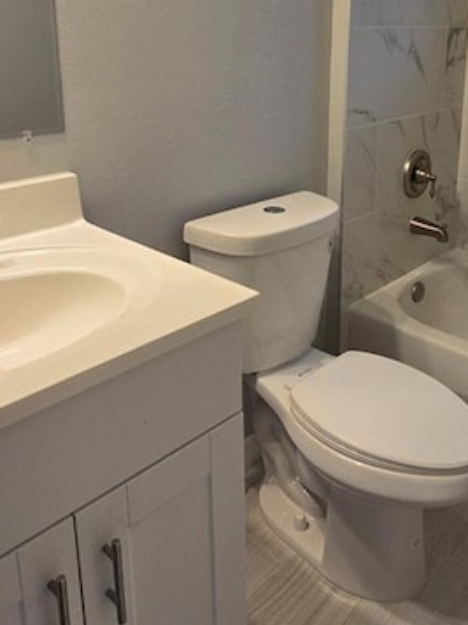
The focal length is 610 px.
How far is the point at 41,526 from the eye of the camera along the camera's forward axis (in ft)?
2.66

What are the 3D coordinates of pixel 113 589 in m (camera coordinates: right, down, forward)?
(-0.15, 0.34, 0.93)

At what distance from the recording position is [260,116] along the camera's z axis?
1505 millimetres

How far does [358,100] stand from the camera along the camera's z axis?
1660 millimetres

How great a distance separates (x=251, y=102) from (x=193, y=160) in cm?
22

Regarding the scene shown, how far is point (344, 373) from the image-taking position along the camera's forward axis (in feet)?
4.96

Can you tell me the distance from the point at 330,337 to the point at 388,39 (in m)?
0.94

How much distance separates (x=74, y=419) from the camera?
78 cm

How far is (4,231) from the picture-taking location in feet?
3.74

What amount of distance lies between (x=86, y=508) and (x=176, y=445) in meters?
0.14

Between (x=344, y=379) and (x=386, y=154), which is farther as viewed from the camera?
(x=386, y=154)

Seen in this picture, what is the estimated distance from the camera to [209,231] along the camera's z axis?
137cm

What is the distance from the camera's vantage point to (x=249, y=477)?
6.25 feet

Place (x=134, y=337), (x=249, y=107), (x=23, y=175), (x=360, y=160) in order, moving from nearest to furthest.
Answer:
(x=134, y=337)
(x=23, y=175)
(x=249, y=107)
(x=360, y=160)

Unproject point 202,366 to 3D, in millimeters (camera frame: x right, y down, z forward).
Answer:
(-38, 64, 906)

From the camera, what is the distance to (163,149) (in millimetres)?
1343

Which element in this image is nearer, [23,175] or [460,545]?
[23,175]

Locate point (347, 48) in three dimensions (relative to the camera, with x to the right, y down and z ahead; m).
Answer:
(0.32, -0.73, 1.55)

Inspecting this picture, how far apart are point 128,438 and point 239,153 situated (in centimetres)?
86

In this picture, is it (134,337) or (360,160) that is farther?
(360,160)

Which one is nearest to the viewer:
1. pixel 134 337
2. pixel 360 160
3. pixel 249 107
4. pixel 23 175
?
pixel 134 337

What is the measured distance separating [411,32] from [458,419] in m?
1.15

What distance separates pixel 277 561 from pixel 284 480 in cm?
18
